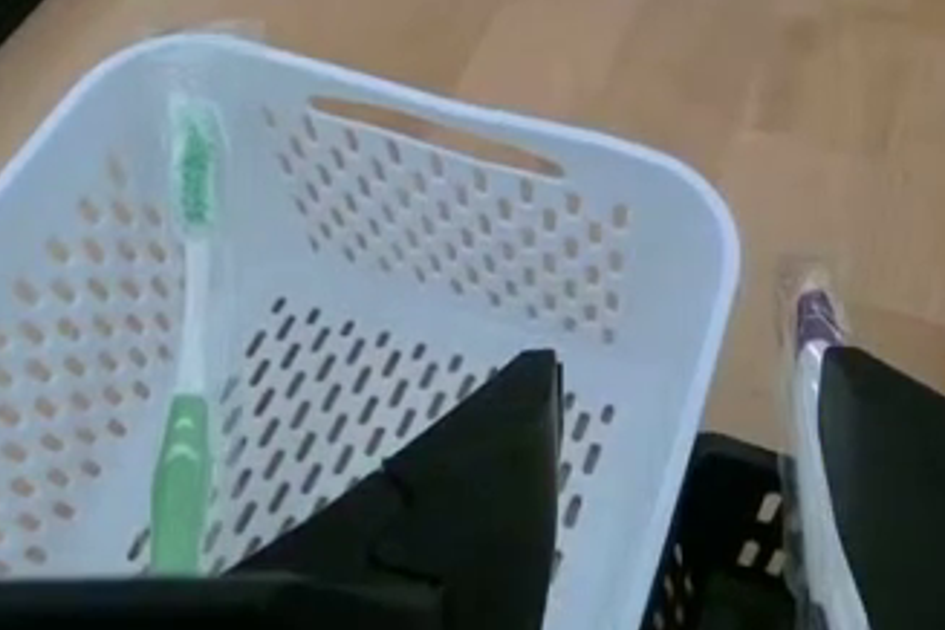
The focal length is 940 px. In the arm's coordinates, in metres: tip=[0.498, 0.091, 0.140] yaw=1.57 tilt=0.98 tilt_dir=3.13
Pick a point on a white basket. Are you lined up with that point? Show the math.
White basket: at (446, 313)
Spot straight below the gripper: (657, 520)
Offset right in the picture ≈ -0.051 m
Offset up in the picture ≈ 0.082 m
Picture right, in the arm's axes = (cos(yaw), sin(yaw)) = (cos(1.57), sin(1.57)) = (0.001, 1.000)
Picture up, in the arm's axes = (-sin(yaw), cos(yaw)) = (-1.000, 0.001)
Move = offset right × picture right + offset up × picture up = -0.051 × (0.001, 1.000) + 0.082 × (-1.000, 0.001) = (-0.082, -0.051) m
Goal = tip + move = (0.498, 0.091) + (-0.082, -0.051) = (0.416, 0.040) m
Length of the move = √((-0.082)² + (-0.051)²) = 0.097 m
Lined up (within 0.02 m)? 0.097 ≥ 0.02, so no
